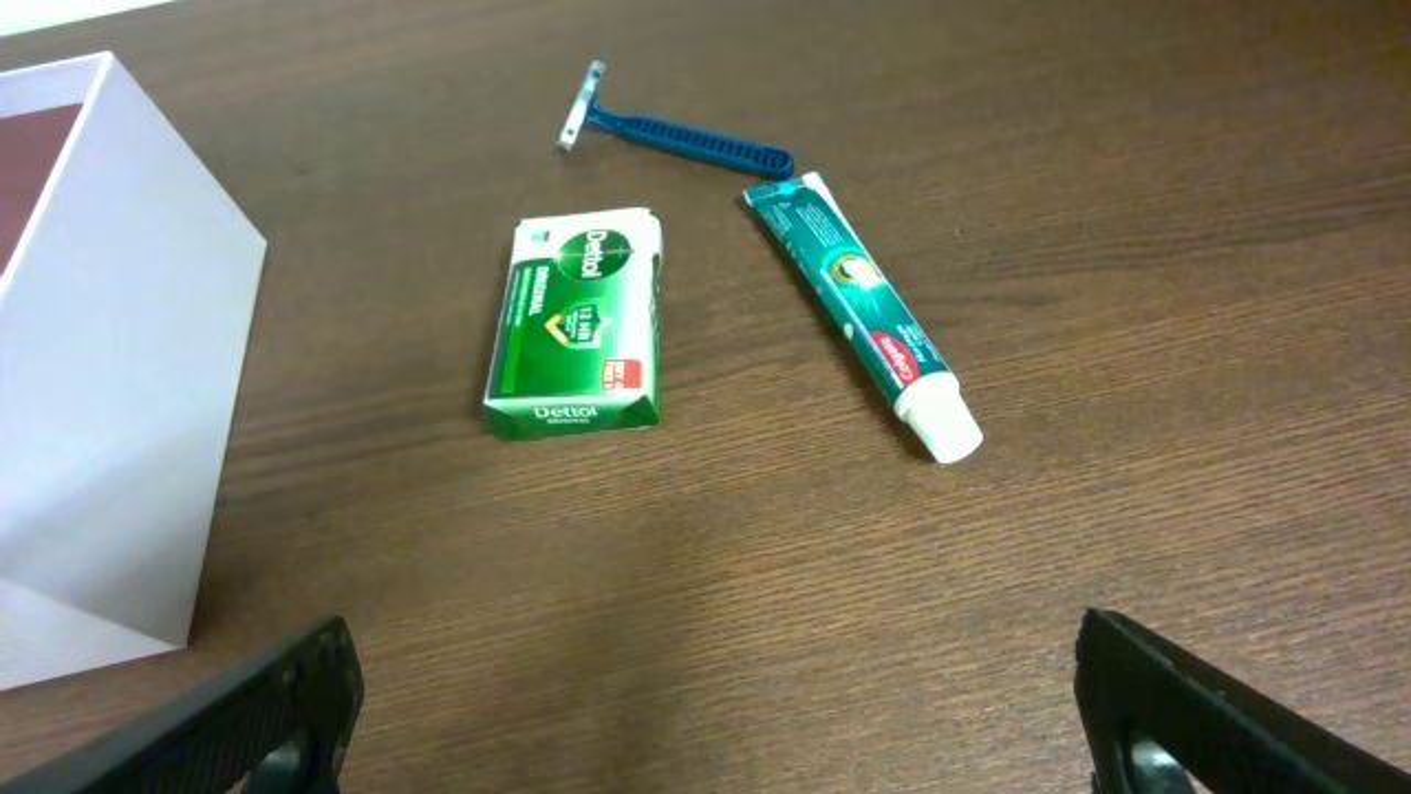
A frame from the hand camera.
If a tool sweeps the toothpaste tube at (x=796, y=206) rightward in the camera image, does the toothpaste tube get closer to the green packet at (x=576, y=331)? no
Suppose the image were accidentally flipped horizontally. Would the toothpaste tube then show up to the right or left of the green packet at (x=576, y=331)? left
Scanning the photo from top to bottom, which of the toothpaste tube or the green packet at (x=576, y=331) would you reach first? the toothpaste tube
